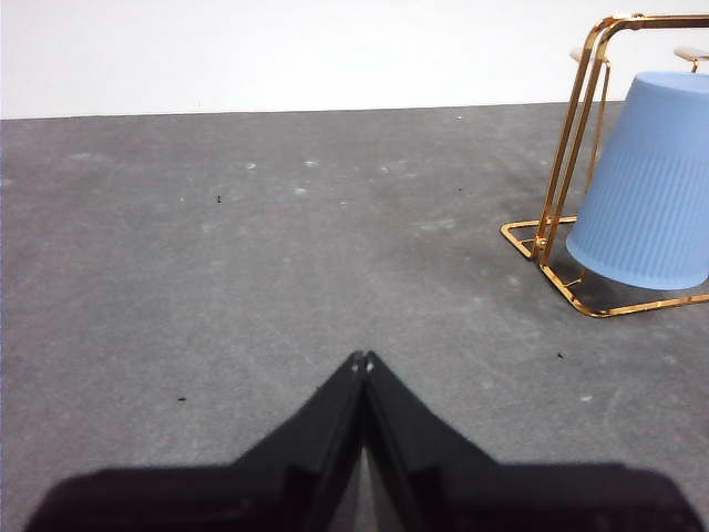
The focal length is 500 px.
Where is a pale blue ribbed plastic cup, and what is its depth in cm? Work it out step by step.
Pixel: (640, 229)
Opposite edges: (637, 74), (637, 285)
Apparent span = 285 − 74 = 211 px
True span ≈ 12.0 cm
Distance from the camera = focal length × true span / apparent span = 500 × 12.0 / 211 = 28.4 cm
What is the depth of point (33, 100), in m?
0.678
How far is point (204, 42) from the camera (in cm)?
67.1
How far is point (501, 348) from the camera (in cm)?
31.7
